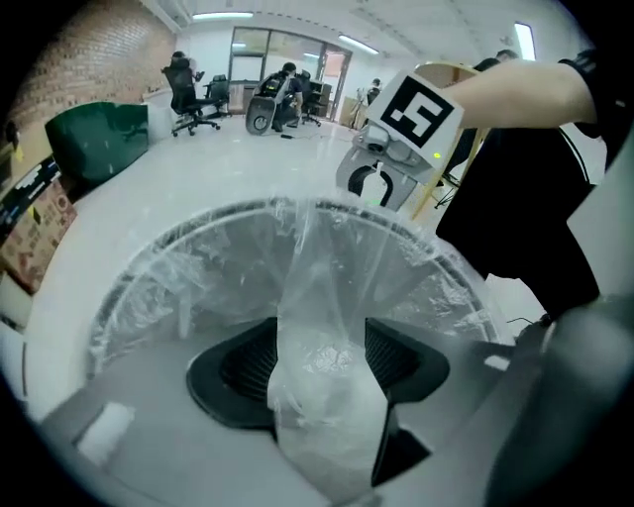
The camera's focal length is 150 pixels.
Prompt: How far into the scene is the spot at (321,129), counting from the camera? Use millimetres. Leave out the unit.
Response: 2087

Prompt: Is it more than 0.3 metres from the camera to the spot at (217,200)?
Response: yes

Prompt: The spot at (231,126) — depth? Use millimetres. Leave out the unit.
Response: 1677

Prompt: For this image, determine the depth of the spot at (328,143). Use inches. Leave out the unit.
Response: 57.7

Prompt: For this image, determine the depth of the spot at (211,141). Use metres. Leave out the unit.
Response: 1.127

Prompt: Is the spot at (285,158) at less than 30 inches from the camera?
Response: no

